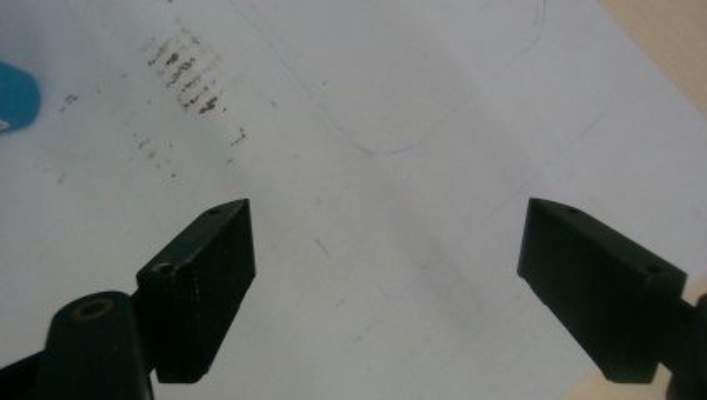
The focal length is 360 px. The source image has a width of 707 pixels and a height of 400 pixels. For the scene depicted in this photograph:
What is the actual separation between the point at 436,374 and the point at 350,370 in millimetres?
58

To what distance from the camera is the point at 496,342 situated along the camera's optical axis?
0.245 meters

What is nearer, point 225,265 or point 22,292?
point 225,265

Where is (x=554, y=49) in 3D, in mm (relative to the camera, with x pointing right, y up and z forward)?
(145, 108, 259)

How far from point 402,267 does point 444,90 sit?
12.8 cm

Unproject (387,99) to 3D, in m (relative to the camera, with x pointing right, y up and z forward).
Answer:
(0.025, 0.072, 0.259)

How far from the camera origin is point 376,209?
253 millimetres

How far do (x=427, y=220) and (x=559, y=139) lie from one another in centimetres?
11.0

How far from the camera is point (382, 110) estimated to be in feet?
0.847

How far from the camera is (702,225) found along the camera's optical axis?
0.247m

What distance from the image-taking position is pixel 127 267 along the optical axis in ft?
0.836

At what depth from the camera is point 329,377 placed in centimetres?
24.6

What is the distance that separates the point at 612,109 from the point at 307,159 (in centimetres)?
21.9

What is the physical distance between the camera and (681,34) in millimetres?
257

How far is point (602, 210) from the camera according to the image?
249 millimetres
